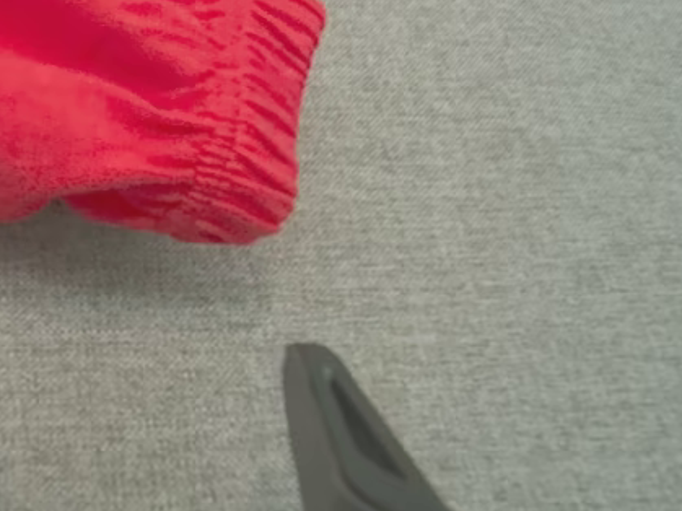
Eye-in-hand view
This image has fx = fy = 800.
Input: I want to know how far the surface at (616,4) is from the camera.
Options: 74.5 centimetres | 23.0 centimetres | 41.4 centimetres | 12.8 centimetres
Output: 23.0 centimetres
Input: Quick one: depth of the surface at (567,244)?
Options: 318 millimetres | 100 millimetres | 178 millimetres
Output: 178 millimetres
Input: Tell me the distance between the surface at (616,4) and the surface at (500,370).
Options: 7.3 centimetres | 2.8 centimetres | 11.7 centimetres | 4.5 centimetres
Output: 11.7 centimetres
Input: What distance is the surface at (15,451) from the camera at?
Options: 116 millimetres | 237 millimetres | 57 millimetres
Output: 116 millimetres
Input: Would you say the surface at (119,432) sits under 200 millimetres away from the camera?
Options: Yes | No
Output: Yes
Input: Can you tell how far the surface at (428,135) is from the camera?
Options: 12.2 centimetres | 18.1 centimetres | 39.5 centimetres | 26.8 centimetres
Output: 18.1 centimetres
